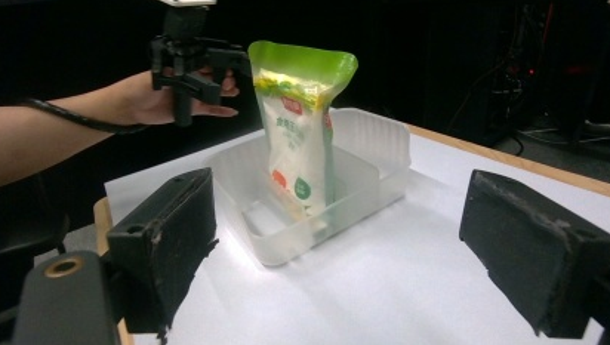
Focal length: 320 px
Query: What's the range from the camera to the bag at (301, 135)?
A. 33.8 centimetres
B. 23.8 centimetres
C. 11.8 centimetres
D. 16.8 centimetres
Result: A. 33.8 centimetres
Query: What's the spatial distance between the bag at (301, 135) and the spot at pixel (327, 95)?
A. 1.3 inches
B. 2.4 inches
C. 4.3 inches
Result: B. 2.4 inches
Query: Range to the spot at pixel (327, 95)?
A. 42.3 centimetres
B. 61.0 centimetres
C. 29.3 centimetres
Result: C. 29.3 centimetres
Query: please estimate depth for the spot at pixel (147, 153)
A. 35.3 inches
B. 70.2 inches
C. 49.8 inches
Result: C. 49.8 inches
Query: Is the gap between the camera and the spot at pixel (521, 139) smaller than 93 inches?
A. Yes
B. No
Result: A. Yes
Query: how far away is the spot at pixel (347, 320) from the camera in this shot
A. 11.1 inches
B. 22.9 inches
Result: A. 11.1 inches
